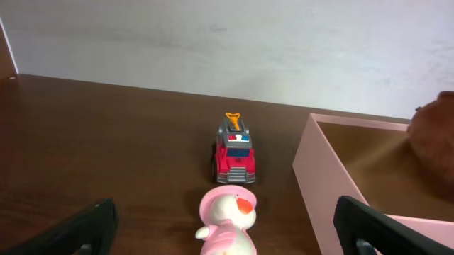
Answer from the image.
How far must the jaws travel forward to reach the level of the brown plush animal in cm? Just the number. 18.2
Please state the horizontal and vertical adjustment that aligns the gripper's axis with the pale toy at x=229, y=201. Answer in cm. right by 0.3 and down by 11.1
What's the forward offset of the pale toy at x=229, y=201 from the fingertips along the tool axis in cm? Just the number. 12.0
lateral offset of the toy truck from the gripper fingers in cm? right by 1.0
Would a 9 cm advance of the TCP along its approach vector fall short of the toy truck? Yes
